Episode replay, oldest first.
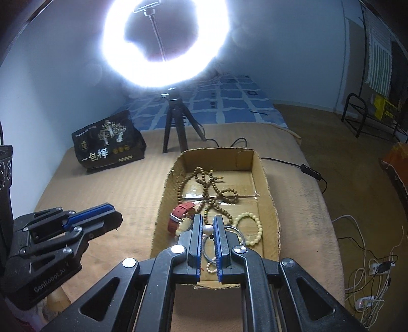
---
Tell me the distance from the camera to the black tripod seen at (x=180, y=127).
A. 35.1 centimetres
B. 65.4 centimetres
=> A
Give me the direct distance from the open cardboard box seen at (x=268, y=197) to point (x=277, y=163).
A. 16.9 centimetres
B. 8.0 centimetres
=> A
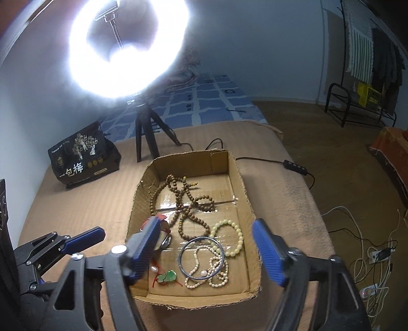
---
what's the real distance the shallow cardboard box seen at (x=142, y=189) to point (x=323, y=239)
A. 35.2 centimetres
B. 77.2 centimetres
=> A
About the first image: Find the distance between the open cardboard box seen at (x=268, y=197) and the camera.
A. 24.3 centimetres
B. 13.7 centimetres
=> A
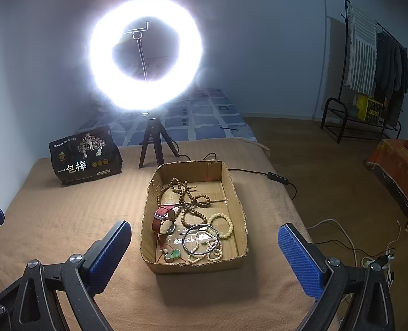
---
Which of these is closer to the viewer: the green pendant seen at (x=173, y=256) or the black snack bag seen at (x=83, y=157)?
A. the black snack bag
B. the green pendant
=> B
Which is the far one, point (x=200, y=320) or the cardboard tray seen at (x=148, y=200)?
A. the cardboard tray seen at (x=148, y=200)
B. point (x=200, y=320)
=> A
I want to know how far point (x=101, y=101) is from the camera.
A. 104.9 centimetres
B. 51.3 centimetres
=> A
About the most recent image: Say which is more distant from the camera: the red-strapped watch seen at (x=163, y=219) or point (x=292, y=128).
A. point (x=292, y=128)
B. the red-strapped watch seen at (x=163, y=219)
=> A
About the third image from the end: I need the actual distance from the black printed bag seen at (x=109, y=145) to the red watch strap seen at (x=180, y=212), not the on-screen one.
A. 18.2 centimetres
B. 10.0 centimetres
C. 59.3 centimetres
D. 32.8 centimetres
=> D
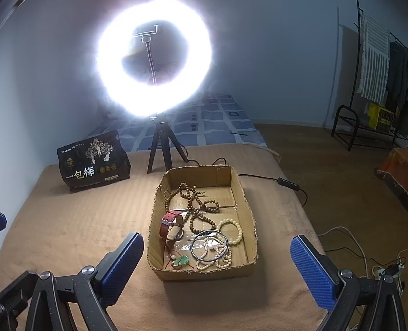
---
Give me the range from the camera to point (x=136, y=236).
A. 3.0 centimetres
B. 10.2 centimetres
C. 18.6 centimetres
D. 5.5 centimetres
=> B
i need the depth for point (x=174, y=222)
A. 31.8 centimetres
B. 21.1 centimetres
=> A
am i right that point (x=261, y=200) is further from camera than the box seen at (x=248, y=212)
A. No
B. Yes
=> B
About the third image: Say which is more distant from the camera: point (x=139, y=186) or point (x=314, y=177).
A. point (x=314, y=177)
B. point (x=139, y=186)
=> A
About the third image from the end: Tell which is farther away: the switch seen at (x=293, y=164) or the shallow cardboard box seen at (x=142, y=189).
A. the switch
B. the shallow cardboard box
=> A
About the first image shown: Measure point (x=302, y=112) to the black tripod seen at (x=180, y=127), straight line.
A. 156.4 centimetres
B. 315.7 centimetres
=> A
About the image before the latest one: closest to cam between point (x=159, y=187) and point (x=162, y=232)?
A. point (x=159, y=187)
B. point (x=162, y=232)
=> B
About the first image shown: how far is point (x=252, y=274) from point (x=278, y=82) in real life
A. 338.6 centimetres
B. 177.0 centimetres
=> B
